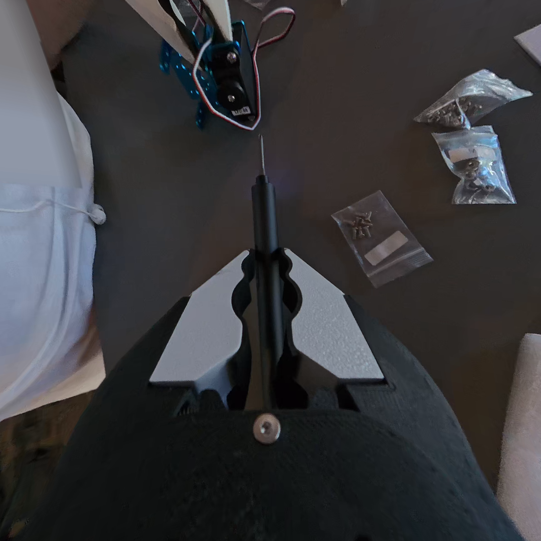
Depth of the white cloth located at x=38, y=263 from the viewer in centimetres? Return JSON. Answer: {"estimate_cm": 16.2}
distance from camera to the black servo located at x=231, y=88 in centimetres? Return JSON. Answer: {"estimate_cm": 15.7}
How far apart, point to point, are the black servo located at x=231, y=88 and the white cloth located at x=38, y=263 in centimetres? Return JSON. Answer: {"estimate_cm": 18.4}
